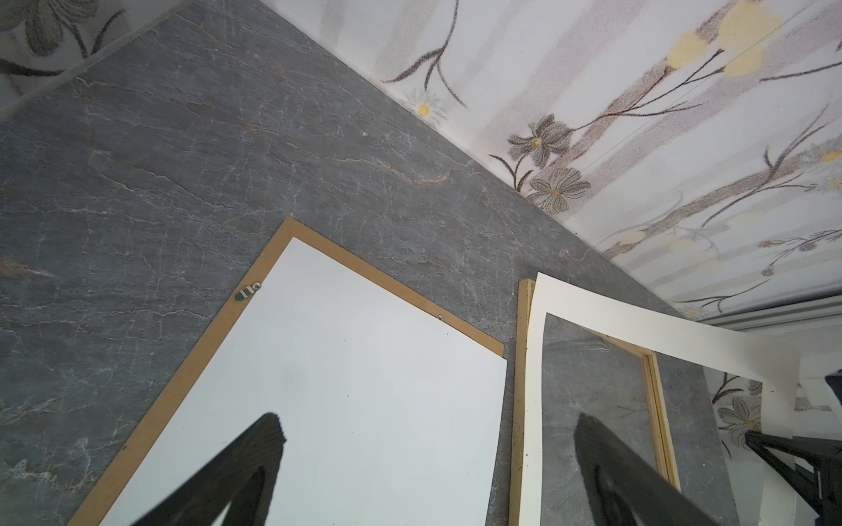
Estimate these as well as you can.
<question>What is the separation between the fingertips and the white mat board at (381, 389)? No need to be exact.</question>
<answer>217 millimeters</answer>
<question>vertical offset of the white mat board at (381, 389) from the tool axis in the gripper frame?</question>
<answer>152 millimeters down</answer>
